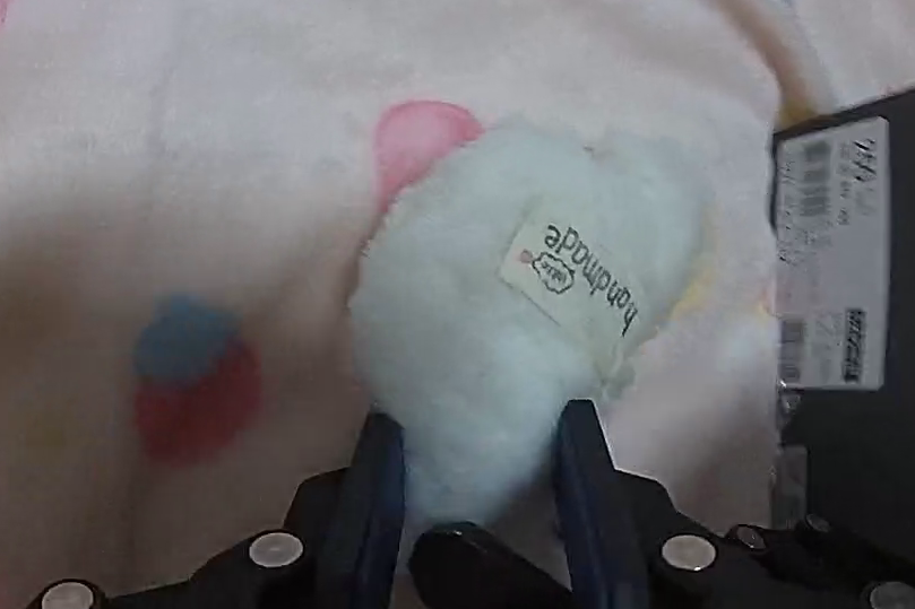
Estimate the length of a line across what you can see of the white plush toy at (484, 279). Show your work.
Real span ≈ 5.3 cm
Edge pixels: (398, 198), (609, 396)
Apparent span = √((609 − 398)² + (396 − 198)²) = 289 px
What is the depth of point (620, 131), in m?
0.182
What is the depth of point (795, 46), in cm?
24.2
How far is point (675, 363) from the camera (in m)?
0.178
